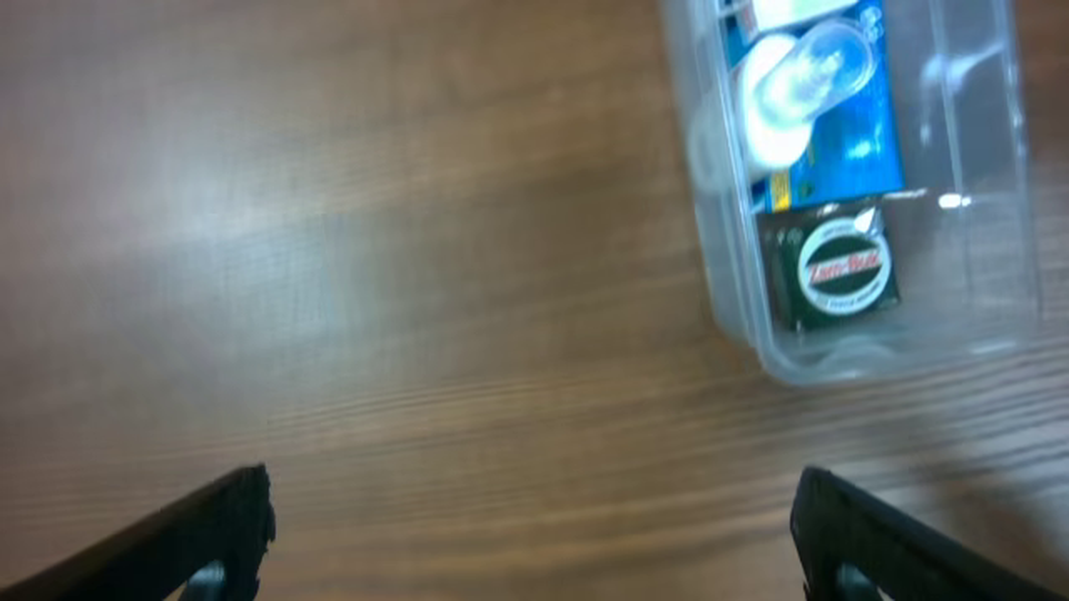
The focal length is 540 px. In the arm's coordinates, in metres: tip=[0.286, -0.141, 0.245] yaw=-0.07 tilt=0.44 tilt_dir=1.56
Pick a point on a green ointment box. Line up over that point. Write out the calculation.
Green ointment box: pixel (832, 282)
Where the gripper would land: (545, 345)
Error right in the image ≈ 0.171 m
Error up in the image ≈ 0.043 m
Image right, in the arm's axes = (cos(yaw), sin(yaw)) = (cos(-0.07), sin(-0.07)) = (0.998, -0.070)
Image up, in the arm's axes = (-sin(yaw), cos(yaw)) = (0.070, 0.998)
Move = error right × image right + error up × image up = 0.171 × (0.998, -0.070) + 0.043 × (0.070, 0.998) = (0.174, 0.031) m
Goal = tip + move = (0.286, -0.141) + (0.174, 0.031) = (0.460, -0.110) m
Distance to move = √(0.174² + 0.031²) = 0.177 m
Lined up to begin with (within 0.02 m)? 0.177 ≥ 0.02, so no
